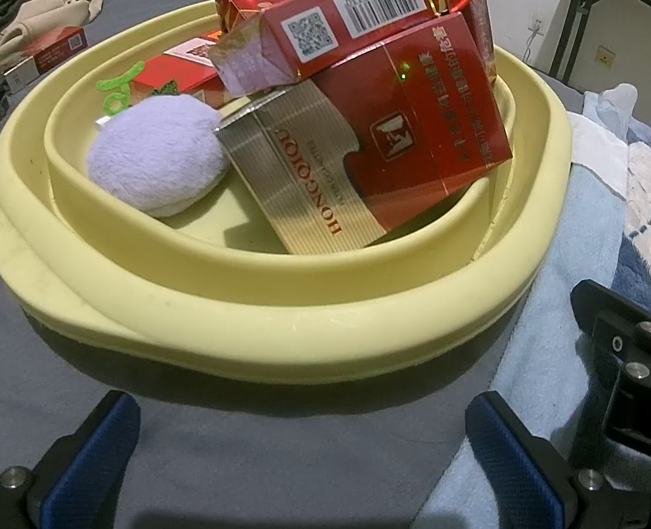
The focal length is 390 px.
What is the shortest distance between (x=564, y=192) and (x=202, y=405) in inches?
6.64

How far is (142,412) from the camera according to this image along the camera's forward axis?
11.7 centimetres

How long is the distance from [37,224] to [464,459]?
165mm

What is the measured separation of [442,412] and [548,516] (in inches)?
2.59

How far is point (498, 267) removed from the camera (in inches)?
4.48

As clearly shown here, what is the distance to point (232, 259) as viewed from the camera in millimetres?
119

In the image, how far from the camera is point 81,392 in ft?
0.388

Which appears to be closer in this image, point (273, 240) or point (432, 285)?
point (432, 285)

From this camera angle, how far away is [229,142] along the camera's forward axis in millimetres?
116

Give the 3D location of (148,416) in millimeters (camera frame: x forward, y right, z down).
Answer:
(117, -60, 51)

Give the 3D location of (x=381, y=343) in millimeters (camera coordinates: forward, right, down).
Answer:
(100, 15, 20)

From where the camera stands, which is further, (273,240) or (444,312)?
(273,240)

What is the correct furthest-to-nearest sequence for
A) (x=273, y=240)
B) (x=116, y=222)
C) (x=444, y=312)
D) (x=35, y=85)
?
(x=35, y=85), (x=273, y=240), (x=116, y=222), (x=444, y=312)

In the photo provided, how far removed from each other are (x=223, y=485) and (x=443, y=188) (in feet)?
0.436

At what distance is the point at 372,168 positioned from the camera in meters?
0.136

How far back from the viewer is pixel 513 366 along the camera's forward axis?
0.433ft

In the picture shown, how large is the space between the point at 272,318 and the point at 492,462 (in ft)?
0.252

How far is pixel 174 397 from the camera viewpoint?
12.2 cm

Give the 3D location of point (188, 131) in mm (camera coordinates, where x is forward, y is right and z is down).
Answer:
(159, -59, -59)

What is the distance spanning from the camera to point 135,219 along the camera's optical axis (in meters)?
0.128

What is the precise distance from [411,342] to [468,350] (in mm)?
54

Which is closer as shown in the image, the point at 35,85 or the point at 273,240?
the point at 273,240

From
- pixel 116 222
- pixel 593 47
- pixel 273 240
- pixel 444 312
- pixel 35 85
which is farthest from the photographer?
pixel 593 47
